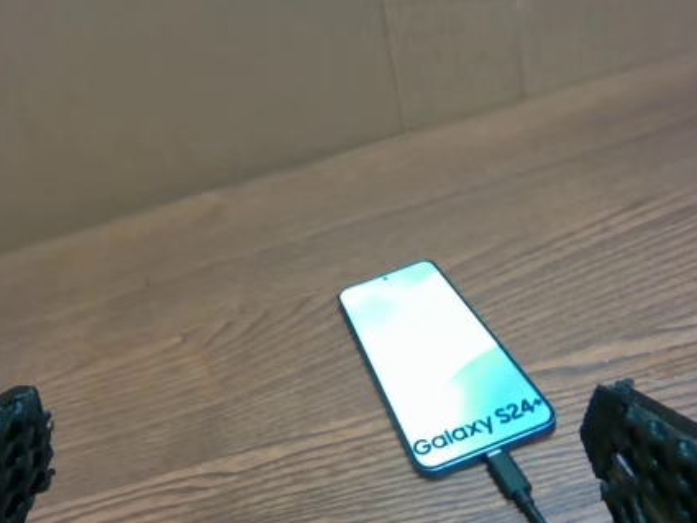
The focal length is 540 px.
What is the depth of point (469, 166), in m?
0.519
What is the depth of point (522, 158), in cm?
50.5
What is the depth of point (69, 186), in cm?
64.1
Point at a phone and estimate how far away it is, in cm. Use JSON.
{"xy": [468, 409], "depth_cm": 27.7}
